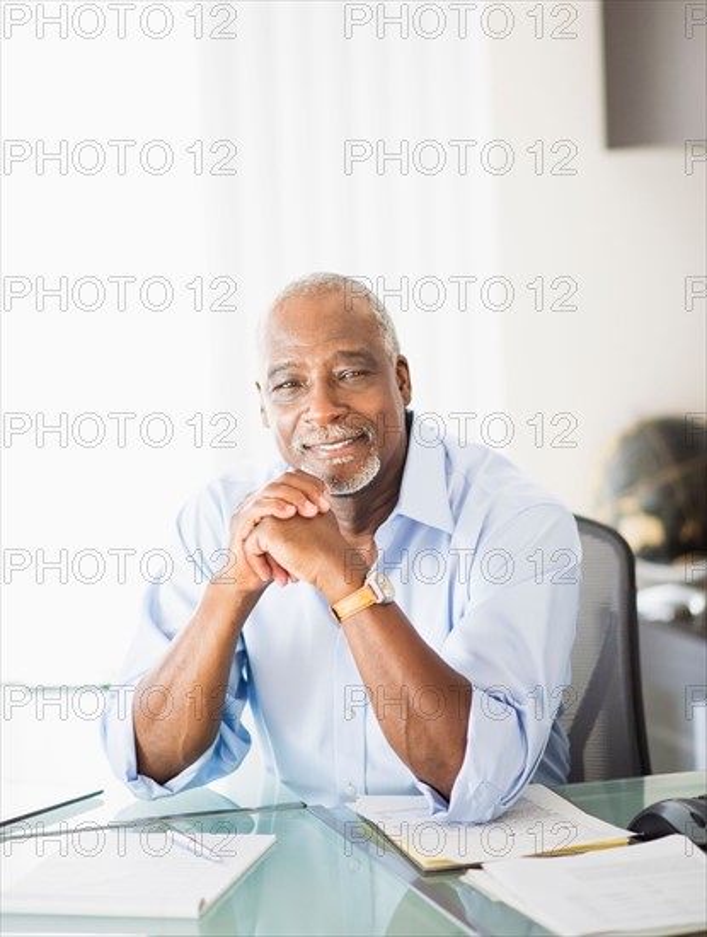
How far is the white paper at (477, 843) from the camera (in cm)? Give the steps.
Edge pixels: (353, 807), (628, 842)
True size ≈ 28.9 cm
Apparent size = √((628 − 353)² + (842 − 807)²) = 277 px
Focal length ≈ 1280 px
Distance from the camera = focal length × true size ÷ apparent size = 1280 × 28.9 ÷ 277 = 133.5 cm
